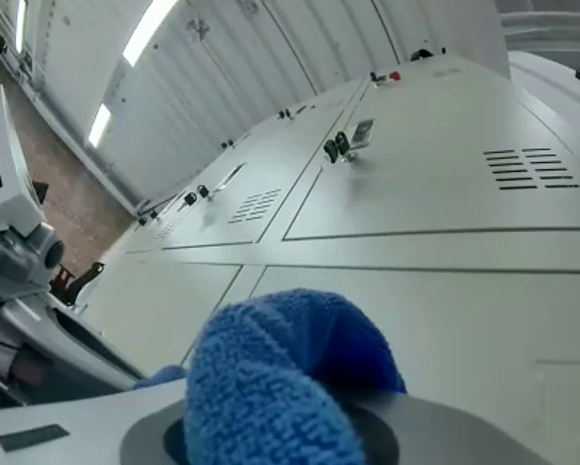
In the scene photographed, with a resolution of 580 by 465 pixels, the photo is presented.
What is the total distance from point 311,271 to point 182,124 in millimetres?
3360

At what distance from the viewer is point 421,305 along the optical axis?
0.339 feet

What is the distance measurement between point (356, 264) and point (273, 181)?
225 mm

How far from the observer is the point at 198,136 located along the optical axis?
110.41 inches

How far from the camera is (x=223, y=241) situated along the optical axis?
265 millimetres

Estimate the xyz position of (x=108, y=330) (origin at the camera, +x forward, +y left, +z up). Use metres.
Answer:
(0.247, 0.271, -0.144)

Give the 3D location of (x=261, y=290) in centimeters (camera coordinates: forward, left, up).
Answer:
(16.8, 2.2, -4.6)

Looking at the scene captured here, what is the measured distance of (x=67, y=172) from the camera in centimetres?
348.9

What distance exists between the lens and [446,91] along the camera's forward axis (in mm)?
309

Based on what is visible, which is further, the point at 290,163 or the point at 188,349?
the point at 290,163

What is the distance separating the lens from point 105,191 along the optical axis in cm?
420.9

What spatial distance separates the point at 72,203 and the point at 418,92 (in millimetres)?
5987

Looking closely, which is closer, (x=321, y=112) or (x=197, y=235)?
(x=197, y=235)

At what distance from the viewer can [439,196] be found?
15.4cm

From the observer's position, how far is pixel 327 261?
15.9cm

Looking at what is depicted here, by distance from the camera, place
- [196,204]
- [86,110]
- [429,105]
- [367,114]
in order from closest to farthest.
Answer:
[429,105]
[367,114]
[196,204]
[86,110]

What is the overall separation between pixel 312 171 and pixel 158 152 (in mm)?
3907

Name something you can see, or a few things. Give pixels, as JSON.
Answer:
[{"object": "cloth", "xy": [268, 442]}]
